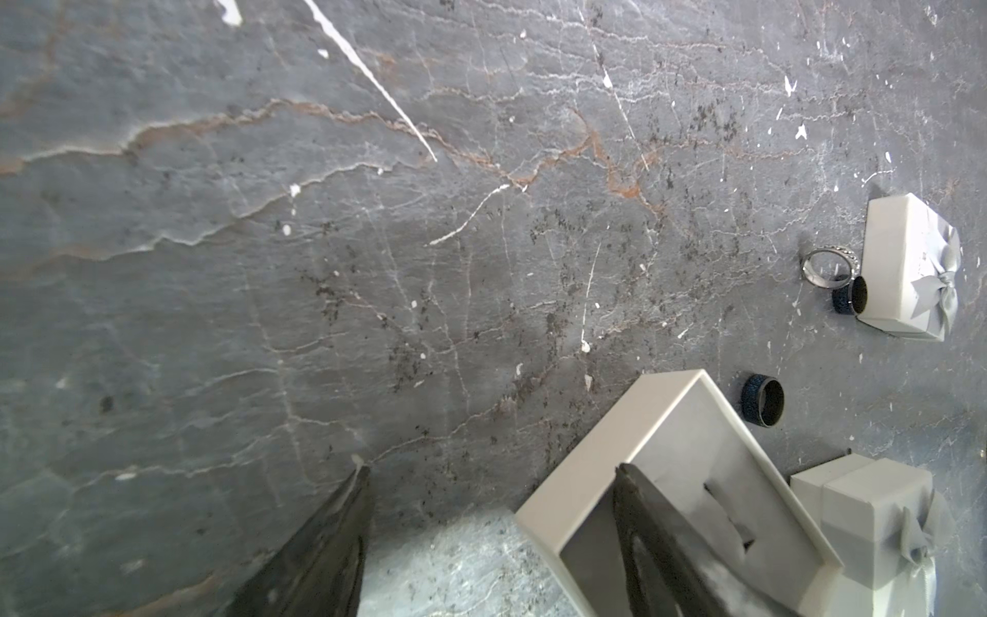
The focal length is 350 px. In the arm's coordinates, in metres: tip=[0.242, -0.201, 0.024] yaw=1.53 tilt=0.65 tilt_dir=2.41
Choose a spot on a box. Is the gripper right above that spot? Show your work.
Box: pixel (755, 538)
Where the gripper would land: (472, 467)
Gap right in the picture: about 0.087 m
Gap up in the picture: about -0.024 m
Picture right, in the arm's axes = (cos(yaw), sin(yaw)) = (cos(1.53), sin(1.53)) = (0.041, 0.999)
Picture up, in the arm's axes = (-sin(yaw), cos(yaw)) = (-0.999, 0.041)
Move = gap right * picture right + gap up * picture up = 0.087 * (0.041, 0.999) + (-0.024) * (-0.999, 0.041) = (0.028, 0.086) m
New position = tip + move = (0.242, -0.201) + (0.028, 0.086) = (0.270, -0.115) m
Length of the move = sqrt(0.028^2 + 0.086^2) = 0.090 m
Lined up (within 0.02 m)? 0.090 >= 0.02, so no
